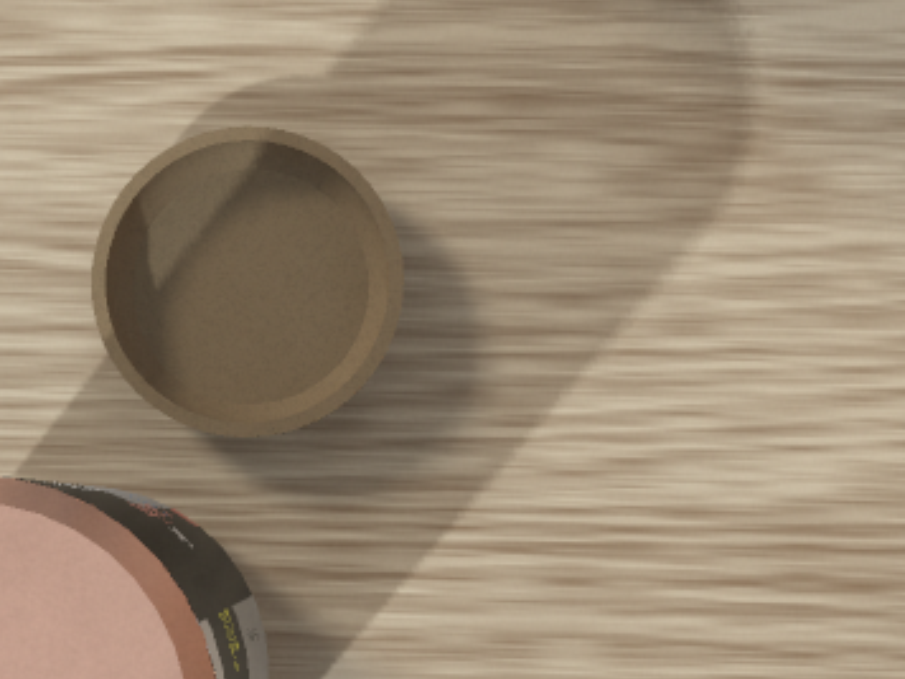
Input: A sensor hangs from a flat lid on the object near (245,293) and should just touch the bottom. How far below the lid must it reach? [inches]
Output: 0.4 in.
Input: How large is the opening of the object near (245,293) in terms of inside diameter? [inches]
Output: 2.3 in.
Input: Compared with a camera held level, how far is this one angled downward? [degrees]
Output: 84°.
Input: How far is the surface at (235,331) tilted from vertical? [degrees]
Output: 90°.
